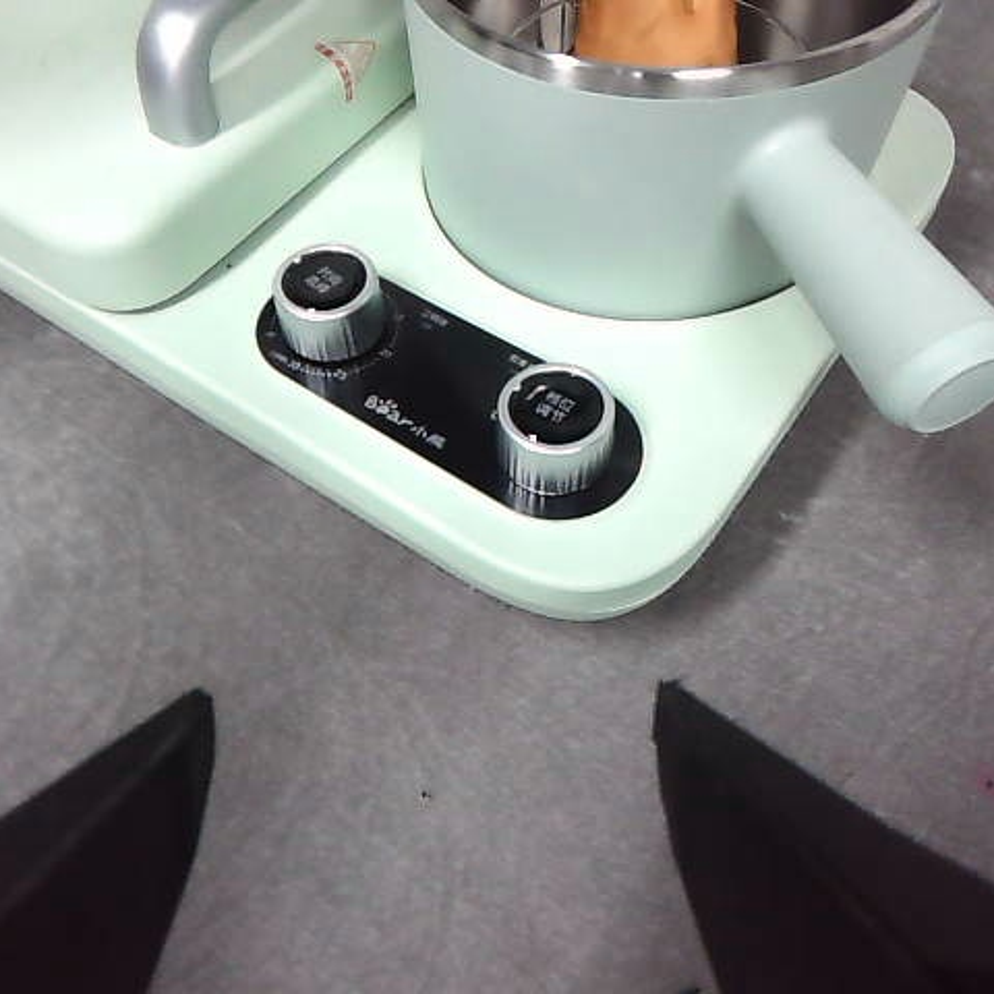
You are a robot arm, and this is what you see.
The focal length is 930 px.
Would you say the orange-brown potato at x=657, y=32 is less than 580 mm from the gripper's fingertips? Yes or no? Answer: Yes
